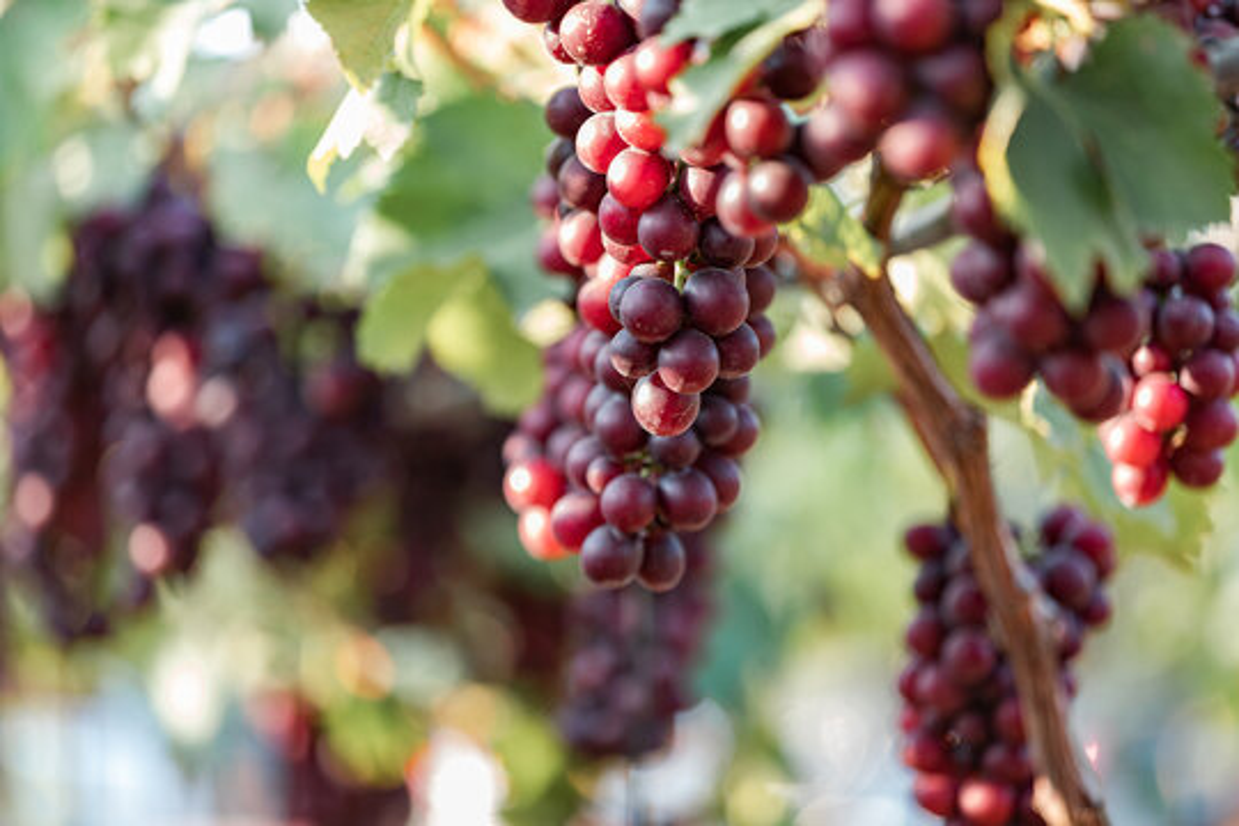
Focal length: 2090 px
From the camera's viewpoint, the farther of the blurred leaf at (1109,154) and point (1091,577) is point (1091,577).
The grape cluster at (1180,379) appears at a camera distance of 665 millimeters.
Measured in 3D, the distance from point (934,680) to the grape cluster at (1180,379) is 186 millimeters.
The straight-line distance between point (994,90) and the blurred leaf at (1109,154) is 48 millimeters.
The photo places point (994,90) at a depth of 555 millimeters.
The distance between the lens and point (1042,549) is 853 millimeters.
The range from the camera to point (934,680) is 801 millimeters.
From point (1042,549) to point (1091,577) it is 30 millimeters.
